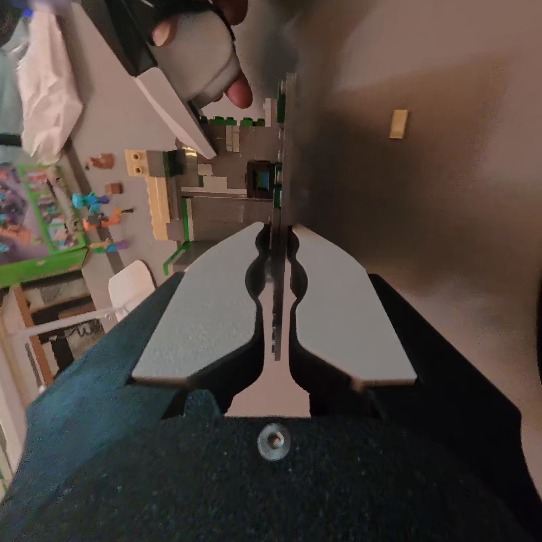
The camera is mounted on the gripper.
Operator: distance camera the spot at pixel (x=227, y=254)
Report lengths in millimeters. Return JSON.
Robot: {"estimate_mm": 103}
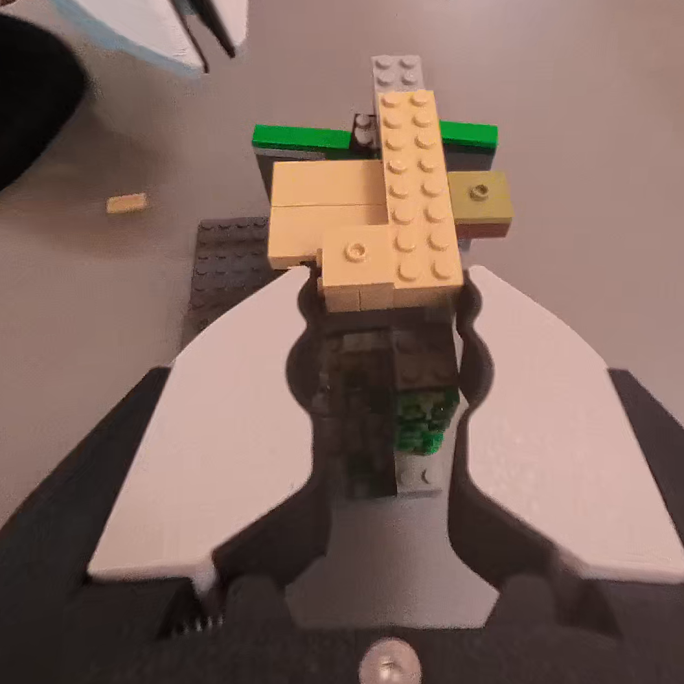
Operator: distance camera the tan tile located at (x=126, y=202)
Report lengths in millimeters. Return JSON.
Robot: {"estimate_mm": 253}
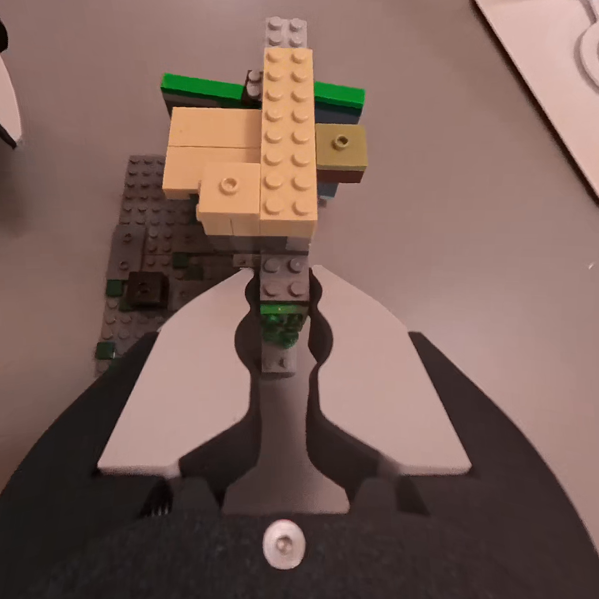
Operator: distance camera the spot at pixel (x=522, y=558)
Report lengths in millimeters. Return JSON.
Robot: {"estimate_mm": 54}
